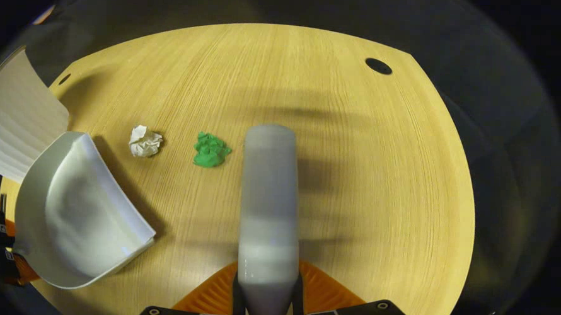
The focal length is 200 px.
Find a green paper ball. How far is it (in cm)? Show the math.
Pixel: (210, 150)
Edge pixels: (194, 145), (226, 158)
Apparent size = √((226 − 194)² + (158 − 145)²) = 35 px
Real size ≈ 3.4 cm
Depth = focal length × real size / apparent size = 200 × 3.4 / 35 = 19.4 cm
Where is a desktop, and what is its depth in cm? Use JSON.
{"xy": [359, 184], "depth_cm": 18.3}
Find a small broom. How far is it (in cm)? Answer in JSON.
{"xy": [268, 196], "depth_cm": 11.5}
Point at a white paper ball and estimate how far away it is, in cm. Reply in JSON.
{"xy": [145, 140], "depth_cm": 18.9}
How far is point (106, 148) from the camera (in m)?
0.202
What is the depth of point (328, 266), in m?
0.157
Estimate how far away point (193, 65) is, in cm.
25.0
